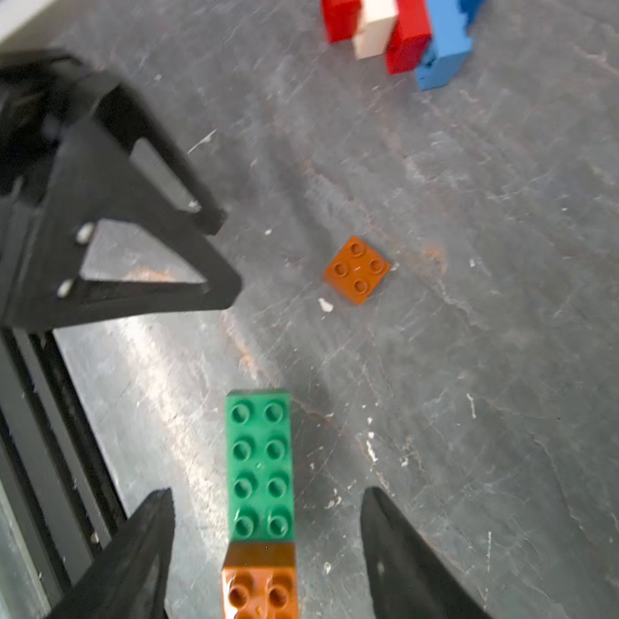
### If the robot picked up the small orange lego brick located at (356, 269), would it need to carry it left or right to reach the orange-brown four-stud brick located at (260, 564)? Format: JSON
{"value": "left"}

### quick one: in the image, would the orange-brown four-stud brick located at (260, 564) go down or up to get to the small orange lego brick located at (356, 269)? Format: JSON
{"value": "up"}

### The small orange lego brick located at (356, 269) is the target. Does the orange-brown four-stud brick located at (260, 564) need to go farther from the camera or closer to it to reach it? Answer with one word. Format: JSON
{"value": "farther"}

